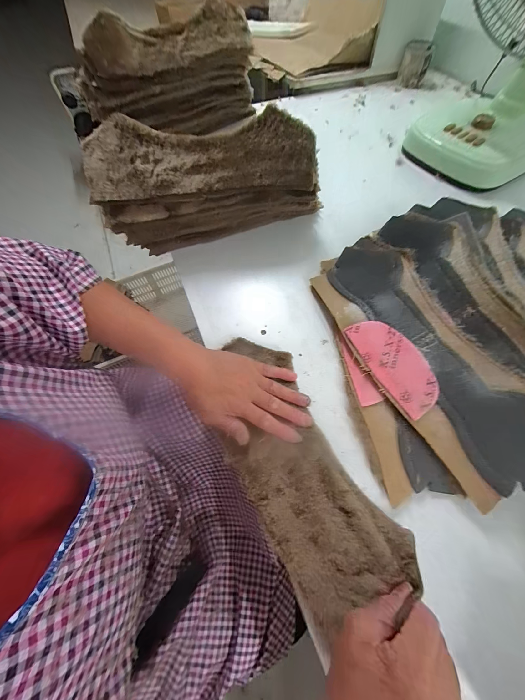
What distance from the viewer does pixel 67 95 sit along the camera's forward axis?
4.160 feet

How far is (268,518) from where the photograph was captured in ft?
0.831

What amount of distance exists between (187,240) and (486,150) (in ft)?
2.079

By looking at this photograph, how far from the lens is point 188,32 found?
507mm

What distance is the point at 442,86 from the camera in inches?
31.06

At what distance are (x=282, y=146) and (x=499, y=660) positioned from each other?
0.632m

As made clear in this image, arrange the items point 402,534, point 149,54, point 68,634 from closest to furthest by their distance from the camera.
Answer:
point 68,634 < point 402,534 < point 149,54

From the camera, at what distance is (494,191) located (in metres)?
0.510

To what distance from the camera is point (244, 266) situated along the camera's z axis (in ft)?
1.480

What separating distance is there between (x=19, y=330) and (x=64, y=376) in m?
0.058

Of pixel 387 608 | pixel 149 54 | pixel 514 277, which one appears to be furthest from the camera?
pixel 149 54

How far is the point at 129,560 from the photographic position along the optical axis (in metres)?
0.221

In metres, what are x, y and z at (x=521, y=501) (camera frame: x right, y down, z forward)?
(0.287, 0.169, 0.269)

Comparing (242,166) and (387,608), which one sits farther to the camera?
(242,166)

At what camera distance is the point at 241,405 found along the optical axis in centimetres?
29.0

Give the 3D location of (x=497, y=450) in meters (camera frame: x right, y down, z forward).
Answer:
(0.246, 0.105, 0.253)

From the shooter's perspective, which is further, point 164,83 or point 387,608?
point 164,83

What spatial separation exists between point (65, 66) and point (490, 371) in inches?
82.51

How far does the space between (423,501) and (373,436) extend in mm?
82

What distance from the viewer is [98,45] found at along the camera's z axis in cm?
46.2

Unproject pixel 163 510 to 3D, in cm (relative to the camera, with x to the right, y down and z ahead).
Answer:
(-15.5, 25.2, 38.0)

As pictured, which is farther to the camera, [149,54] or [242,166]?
[149,54]

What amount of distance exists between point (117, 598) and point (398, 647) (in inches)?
8.84
